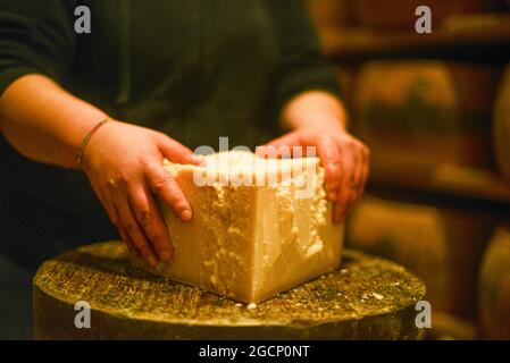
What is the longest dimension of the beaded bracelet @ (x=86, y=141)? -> 6.2 cm
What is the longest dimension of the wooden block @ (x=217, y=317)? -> 41.5 cm
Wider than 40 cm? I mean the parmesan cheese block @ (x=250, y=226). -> no
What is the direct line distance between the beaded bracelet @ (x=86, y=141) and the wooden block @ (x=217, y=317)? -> 27.0 cm
